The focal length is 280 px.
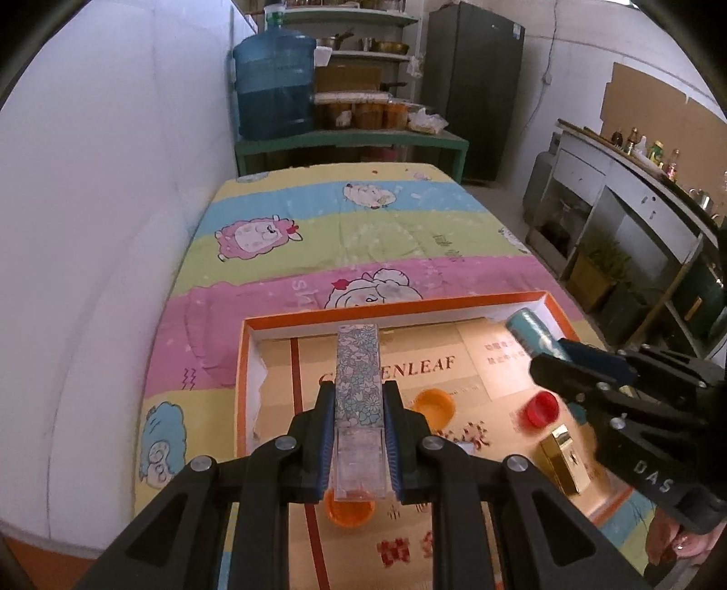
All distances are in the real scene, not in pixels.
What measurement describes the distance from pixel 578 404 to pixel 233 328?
0.269 meters

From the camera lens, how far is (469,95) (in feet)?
4.393

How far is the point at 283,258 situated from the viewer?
315mm

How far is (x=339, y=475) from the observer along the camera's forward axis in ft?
0.316

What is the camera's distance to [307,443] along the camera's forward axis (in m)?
0.083

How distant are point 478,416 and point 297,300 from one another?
19.6 cm

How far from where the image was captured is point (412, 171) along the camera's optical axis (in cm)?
54.6

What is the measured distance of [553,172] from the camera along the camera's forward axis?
3.357 feet

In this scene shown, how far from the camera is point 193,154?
373 millimetres

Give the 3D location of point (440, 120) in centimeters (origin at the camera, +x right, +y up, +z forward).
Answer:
(29.5, 72.4, 81.5)

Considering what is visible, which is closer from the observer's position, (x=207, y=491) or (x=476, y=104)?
(x=207, y=491)

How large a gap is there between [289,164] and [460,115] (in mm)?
1208

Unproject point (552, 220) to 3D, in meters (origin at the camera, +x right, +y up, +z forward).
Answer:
(1.051, 0.526, 1.205)

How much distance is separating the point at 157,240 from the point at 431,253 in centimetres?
34.6

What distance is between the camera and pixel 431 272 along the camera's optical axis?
1.012ft

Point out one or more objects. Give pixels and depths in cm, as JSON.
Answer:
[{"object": "striped cartoon-sheep cloth", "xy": [281, 235], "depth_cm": 35.0}, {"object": "orange-rimmed tray", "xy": [390, 310], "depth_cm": 23.1}, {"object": "red cap", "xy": [540, 409], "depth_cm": 18.5}, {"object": "shiny gold box", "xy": [563, 458], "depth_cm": 15.1}]

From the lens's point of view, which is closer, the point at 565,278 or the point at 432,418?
the point at 432,418

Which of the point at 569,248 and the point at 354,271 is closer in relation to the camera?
the point at 354,271
